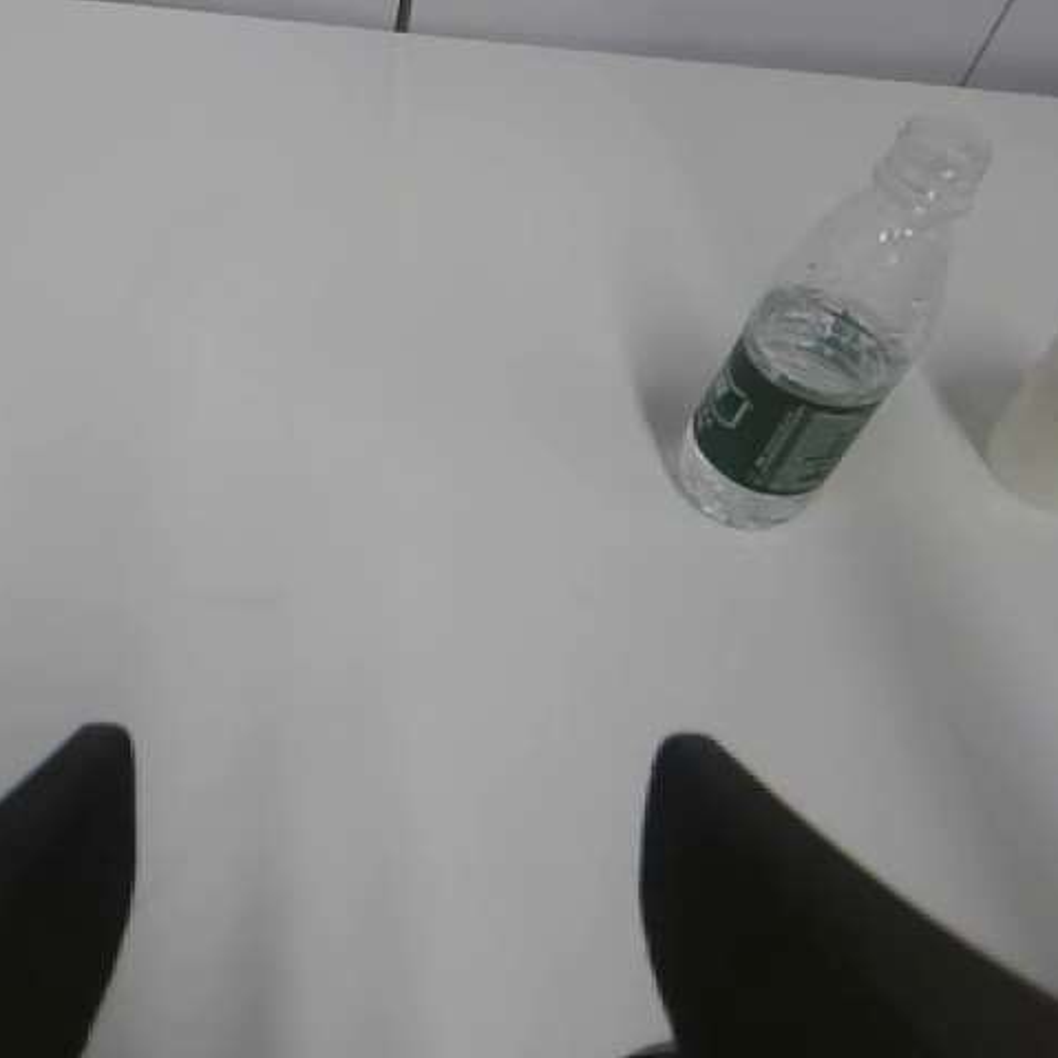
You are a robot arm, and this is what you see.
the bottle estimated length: 163 mm
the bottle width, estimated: 53 mm
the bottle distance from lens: 373 mm
